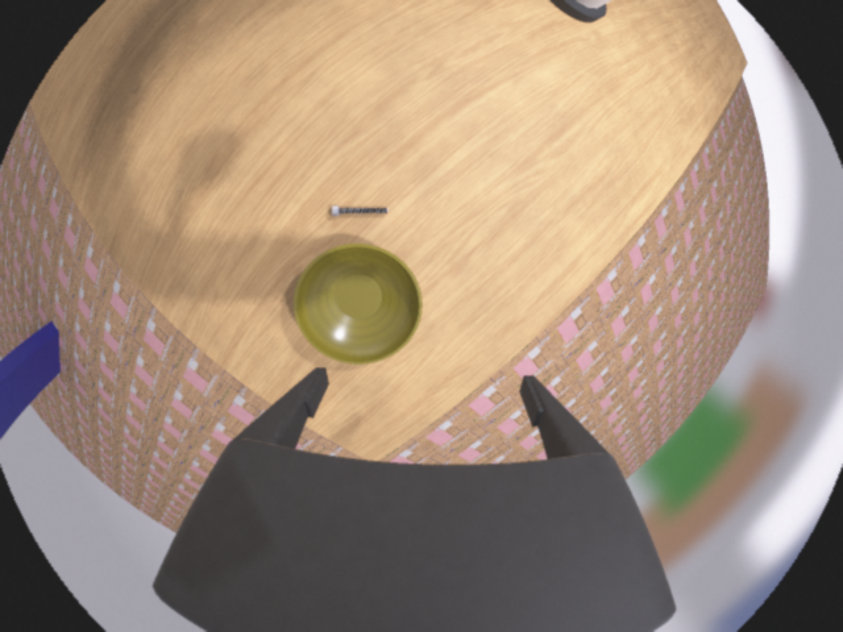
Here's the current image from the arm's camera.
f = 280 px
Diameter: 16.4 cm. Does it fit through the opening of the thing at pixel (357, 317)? no
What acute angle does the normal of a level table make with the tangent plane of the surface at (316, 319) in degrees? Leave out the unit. 48
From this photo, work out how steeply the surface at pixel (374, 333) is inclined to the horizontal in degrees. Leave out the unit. 36
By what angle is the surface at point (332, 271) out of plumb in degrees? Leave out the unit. 55
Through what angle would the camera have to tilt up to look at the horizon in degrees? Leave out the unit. 64
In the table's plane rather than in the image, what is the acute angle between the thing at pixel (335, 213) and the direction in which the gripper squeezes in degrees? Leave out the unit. 2
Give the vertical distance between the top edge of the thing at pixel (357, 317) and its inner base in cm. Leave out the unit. 2.7
